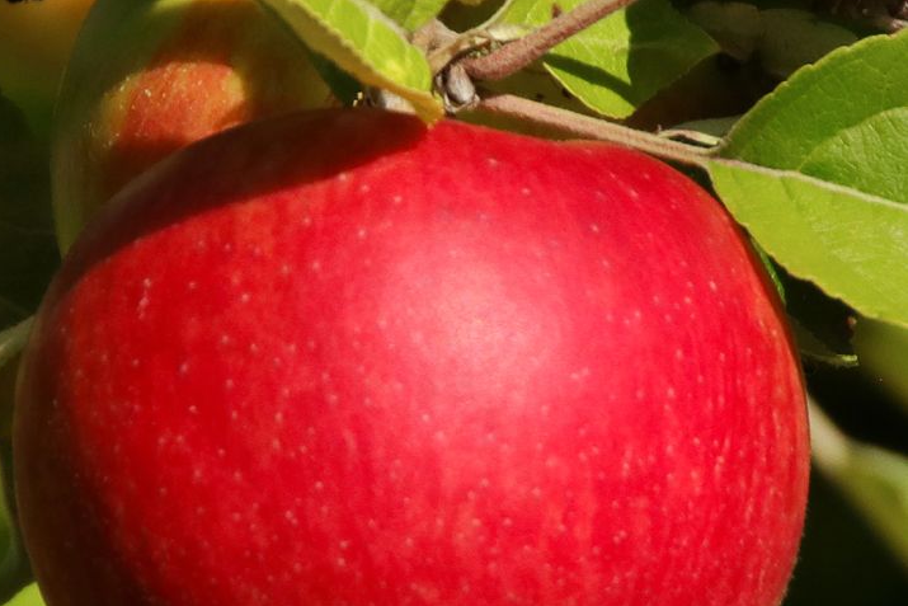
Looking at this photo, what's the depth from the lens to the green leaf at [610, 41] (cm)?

Around 29.7 cm

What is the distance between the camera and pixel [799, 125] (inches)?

Around 11.1 in

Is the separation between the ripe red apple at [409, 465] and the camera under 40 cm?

Yes

